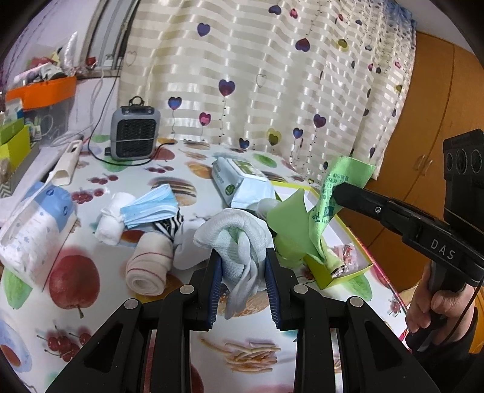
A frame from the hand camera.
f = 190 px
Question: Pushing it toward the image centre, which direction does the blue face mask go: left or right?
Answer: right

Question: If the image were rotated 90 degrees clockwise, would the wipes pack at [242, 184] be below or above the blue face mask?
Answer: below

